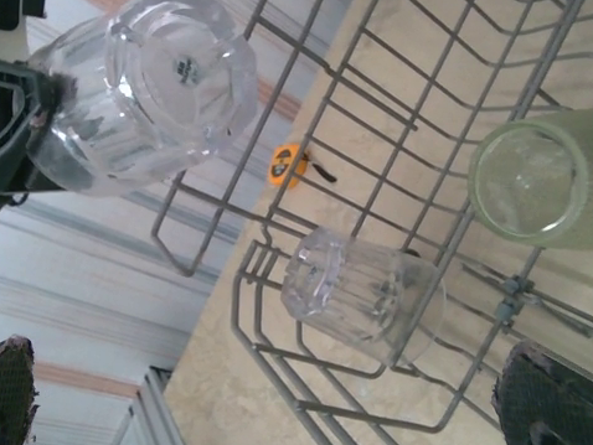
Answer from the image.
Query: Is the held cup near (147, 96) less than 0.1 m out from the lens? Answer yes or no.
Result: no
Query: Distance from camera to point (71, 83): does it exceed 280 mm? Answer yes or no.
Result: no
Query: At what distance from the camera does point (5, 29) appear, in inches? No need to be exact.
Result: 9 in
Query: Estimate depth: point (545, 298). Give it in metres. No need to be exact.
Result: 0.33 m
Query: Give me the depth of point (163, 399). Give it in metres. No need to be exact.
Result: 0.71 m
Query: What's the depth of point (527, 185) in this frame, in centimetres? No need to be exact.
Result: 23 cm
